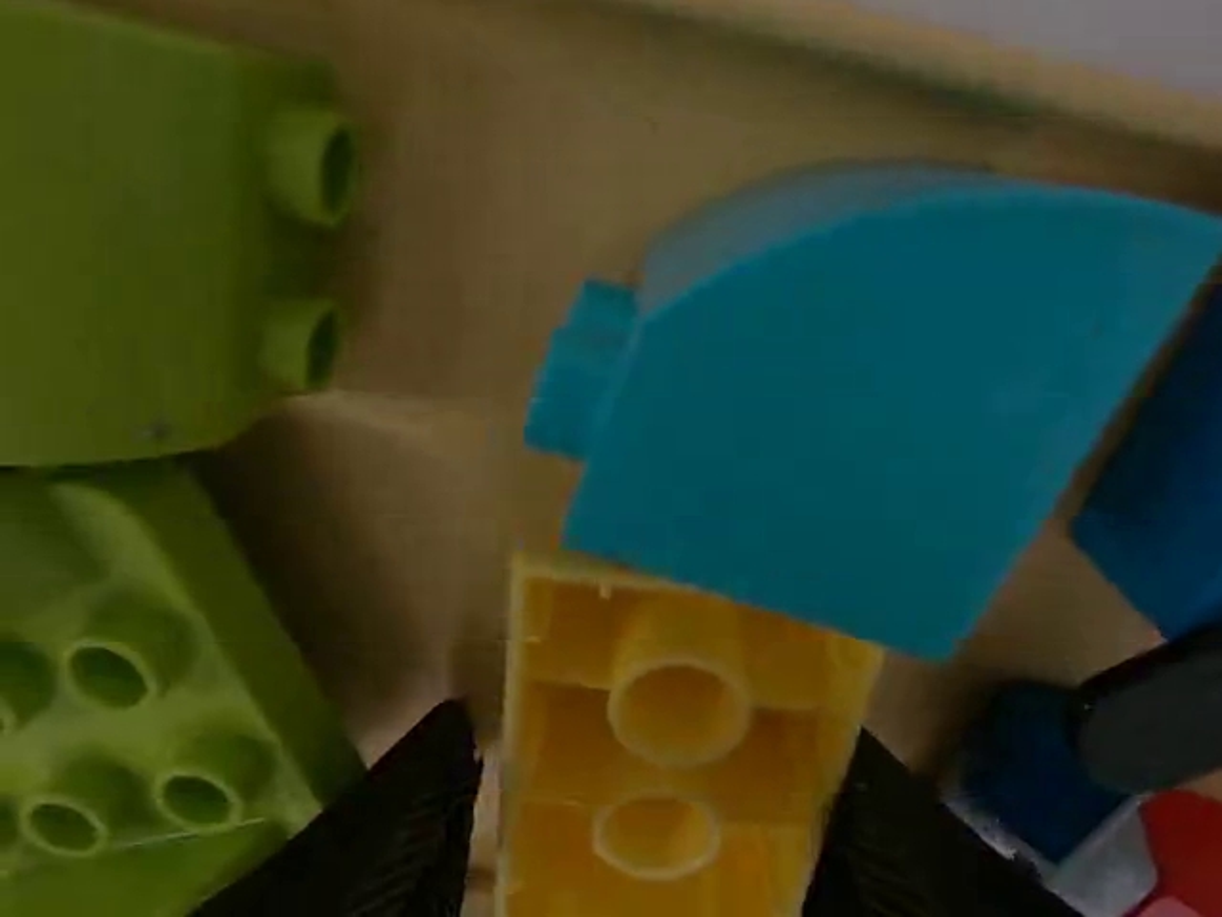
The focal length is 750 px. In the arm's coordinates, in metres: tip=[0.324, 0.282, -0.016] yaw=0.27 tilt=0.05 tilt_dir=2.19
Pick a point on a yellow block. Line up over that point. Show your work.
Yellow block: pixel (669, 734)
Going straight down, the gripper lands at: (631, 736)
Offset right in the picture ≈ 0.004 m
Offset up in the picture ≈ 0.022 m
Picture right, in the arm's axes = (cos(yaw), sin(yaw)) = (cos(0.27), sin(0.27)) = (0.964, 0.267)
Picture up, in the arm's axes = (-sin(yaw), cos(yaw)) = (-0.267, 0.964)
Move = offset right · picture right + offset up · picture up = 0.004 · (0.964, 0.267) + 0.022 · (-0.267, 0.964) = (-0.002, 0.022) m
Goal = tip + move = (0.324, 0.282) + (-0.002, 0.022) = (0.322, 0.304) m
Length of the move = √((-0.002)² + 0.022²) = 0.022 m
Lined up already (within 0.02 m)? 0.022 ≥ 0.02, so no
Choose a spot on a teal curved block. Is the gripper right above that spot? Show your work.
Teal curved block: pixel (879, 402)
Going straight down, the gripper lands at: (631, 736)
Offset right in the picture ≈ 0.016 m
Offset up in the picture ≈ 0.055 m
Picture right, in the arm's axes = (cos(yaw), sin(yaw)) = (cos(0.27), sin(0.27)) = (0.964, 0.267)
Picture up, in the arm's axes = (-sin(yaw), cos(yaw)) = (-0.267, 0.964)
Move = offset right · picture right + offset up · picture up = 0.016 · (0.964, 0.267) + 0.055 · (-0.267, 0.964) = (0.001, 0.057) m
Goal = tip + move = (0.324, 0.282) + (0.001, 0.057) = (0.325, 0.339) m
Length of the move = √(0.001² + 0.057²) = 0.057 m
Lined up (within 0.02 m)? 0.057 ≥ 0.02, so no
